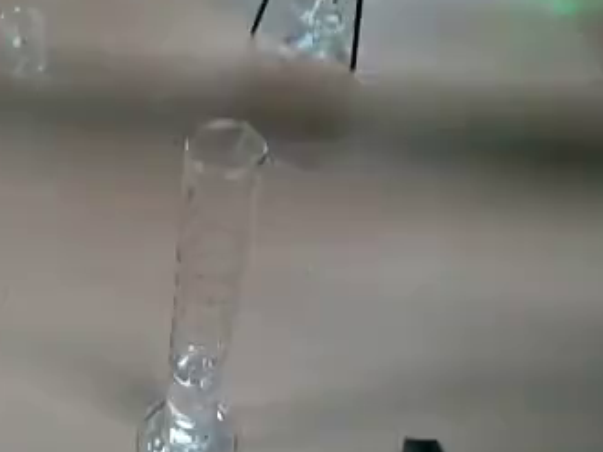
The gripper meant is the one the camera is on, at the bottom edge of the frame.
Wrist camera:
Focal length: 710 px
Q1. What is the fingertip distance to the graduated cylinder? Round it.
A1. Roughly 17 cm.

